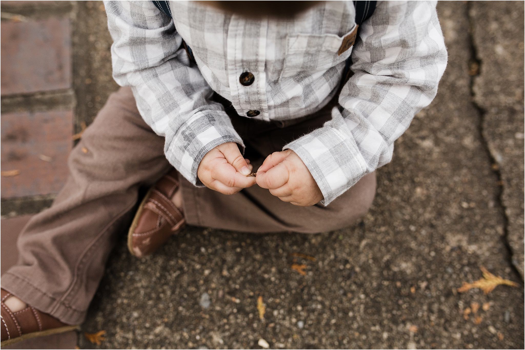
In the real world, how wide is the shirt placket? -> ~0.031 m
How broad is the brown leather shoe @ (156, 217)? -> ~0.053 m
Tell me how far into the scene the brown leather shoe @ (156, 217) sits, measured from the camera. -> ~0.527 m
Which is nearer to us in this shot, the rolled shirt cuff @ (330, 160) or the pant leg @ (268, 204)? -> The rolled shirt cuff
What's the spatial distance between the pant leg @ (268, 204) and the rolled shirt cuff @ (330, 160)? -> ~0.123 m
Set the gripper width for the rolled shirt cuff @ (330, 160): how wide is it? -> ~0.061 m
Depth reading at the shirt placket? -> ~0.386 m
